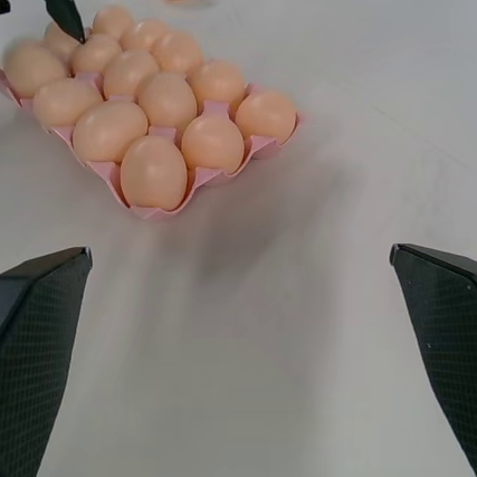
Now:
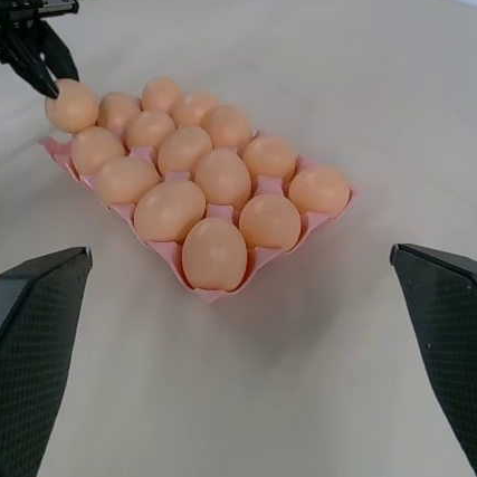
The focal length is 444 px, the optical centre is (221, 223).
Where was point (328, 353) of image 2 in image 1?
[265, 270]
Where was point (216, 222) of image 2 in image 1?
[154, 140]
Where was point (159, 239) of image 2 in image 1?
[96, 159]
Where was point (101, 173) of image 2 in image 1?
[39, 93]
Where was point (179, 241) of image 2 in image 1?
[117, 161]
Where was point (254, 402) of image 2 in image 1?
[186, 315]
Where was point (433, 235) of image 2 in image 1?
[380, 163]
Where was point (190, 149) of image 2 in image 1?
[135, 72]
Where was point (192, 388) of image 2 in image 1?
[126, 303]
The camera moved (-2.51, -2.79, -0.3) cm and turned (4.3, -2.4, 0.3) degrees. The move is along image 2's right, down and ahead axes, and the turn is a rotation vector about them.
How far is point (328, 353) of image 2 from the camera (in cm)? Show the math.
Same point in image 1: (265, 270)
Lens distortion: small
Corrected for the turn = (265, 270) rotated by (-4.3, 2.4, -0.3) degrees = (285, 304)
Parallax in y = 304 - 353 = -49 px
Pixels from centre = 304 - 223 = 81 px
Depth = (focal length × move down - pixels from centre × move ahead) / parallax = (444 × (-2.79) - 81 × (-0.3)) / (-49) = (-1238.76 - (-24.3)) / (-49) = -1214.46 / (-49) = 24.8 cm
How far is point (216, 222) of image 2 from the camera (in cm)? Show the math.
Same point in image 1: (154, 140)
Lens distortion: small
Corrected for the turn = (154, 140) rotated by (-4.3, 2.4, -0.3) degrees = (173, 175)
Parallax in y = 175 - 222 = -47 px
Pixels from centre = 175 - 223 = -48 px
Depth = (focal length × move down - pixels from centre × move ahead) / parallax = (444 × (-2.79) - (-48) × (-0.3)) / (-47) = (-1238.76 - 14.4) / (-47) = -1253.16 / (-47) = 26.7 cm
